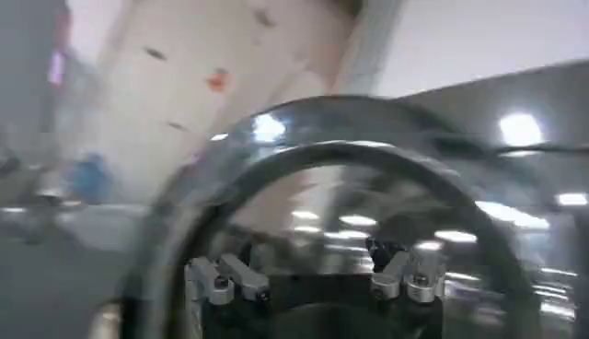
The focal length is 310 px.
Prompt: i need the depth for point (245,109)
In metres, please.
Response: 1.661 m

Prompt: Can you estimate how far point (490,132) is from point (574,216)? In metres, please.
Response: 0.168 m

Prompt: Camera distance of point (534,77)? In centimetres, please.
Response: 46.5 cm

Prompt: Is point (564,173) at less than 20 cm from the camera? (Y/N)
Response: N

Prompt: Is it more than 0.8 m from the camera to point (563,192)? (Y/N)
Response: N

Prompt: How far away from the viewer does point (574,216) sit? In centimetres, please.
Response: 37.8 cm

